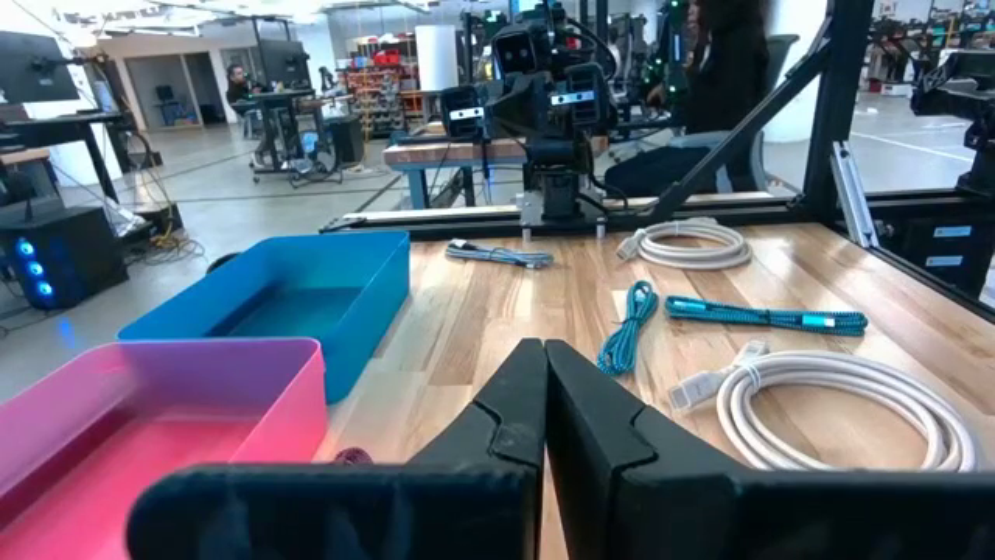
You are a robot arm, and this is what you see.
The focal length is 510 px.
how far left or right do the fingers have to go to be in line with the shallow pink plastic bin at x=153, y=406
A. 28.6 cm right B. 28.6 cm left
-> B
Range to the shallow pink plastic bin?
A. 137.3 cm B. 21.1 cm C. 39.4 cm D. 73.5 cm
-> C
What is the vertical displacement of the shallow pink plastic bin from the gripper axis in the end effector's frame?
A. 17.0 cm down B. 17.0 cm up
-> A
